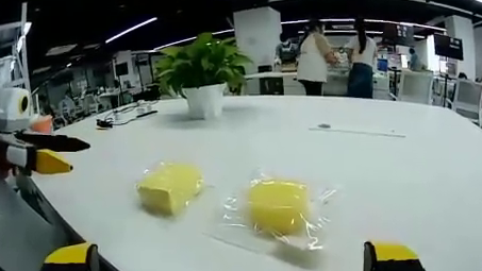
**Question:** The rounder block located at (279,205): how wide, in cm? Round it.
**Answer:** 7

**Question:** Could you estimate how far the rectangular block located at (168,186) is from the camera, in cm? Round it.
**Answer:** 31

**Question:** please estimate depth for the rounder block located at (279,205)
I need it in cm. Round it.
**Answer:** 25

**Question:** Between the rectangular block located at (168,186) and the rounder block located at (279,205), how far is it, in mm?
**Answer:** 160

